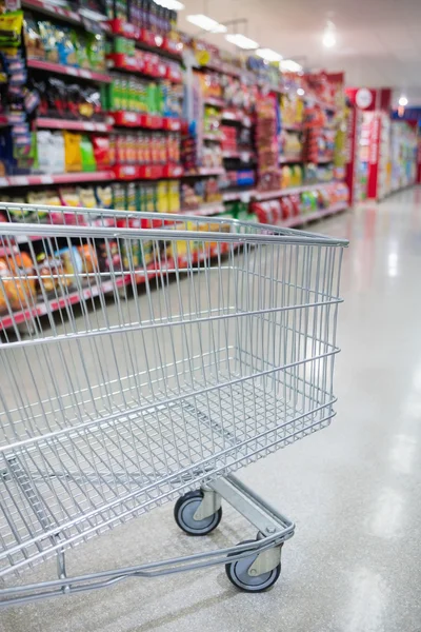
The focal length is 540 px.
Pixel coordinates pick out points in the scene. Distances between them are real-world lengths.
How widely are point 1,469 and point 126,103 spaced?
12.7ft

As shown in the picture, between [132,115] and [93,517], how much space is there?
3925mm

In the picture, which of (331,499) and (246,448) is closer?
(246,448)

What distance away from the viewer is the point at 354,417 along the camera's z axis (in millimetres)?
2611

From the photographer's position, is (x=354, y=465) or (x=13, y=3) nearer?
(x=354, y=465)

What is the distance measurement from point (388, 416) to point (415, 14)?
9.22 m

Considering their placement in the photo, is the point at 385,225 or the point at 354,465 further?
the point at 385,225

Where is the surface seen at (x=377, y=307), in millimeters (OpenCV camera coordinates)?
(1378, -74, 4480)

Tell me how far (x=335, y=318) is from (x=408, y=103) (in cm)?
2903

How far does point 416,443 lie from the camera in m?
2.38

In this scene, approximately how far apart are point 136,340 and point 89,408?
0.98 metres

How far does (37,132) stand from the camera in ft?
12.2

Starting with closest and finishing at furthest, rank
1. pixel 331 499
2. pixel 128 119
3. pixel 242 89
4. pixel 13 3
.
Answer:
1. pixel 331 499
2. pixel 13 3
3. pixel 128 119
4. pixel 242 89

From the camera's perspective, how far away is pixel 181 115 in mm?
5477

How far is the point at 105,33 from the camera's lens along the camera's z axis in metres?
4.32

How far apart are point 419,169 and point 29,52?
26251 mm

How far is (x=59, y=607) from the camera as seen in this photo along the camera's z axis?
150 cm

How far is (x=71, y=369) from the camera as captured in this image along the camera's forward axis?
10.0 feet

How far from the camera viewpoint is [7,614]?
1.48 meters

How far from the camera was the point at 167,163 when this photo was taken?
17.0ft

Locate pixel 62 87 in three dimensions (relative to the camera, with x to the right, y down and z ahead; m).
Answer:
(-1.09, -1.69, 4.01)

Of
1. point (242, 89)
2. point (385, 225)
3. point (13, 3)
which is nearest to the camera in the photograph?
point (13, 3)

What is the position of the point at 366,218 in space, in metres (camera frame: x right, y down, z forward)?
(3.17, -1.98, 11.00)
